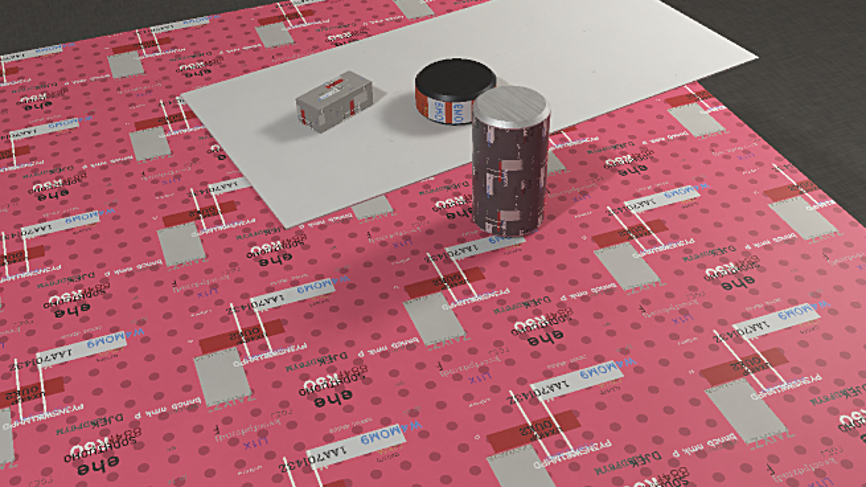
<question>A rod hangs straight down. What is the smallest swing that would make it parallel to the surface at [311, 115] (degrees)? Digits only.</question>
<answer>1</answer>
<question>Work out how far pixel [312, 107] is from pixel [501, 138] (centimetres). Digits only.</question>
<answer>26.6</answer>
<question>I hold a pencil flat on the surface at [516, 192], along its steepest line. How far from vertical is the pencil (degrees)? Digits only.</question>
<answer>0</answer>
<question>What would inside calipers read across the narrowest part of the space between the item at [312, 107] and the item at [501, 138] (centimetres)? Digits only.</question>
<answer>19.8</answer>
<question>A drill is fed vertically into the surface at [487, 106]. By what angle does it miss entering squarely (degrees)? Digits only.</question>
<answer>1</answer>
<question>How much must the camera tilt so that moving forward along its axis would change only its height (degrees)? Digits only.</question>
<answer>51</answer>
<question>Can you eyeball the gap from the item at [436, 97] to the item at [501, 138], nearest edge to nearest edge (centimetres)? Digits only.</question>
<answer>12.2</answer>
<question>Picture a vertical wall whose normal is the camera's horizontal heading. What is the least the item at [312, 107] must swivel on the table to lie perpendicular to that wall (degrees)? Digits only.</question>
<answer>44</answer>
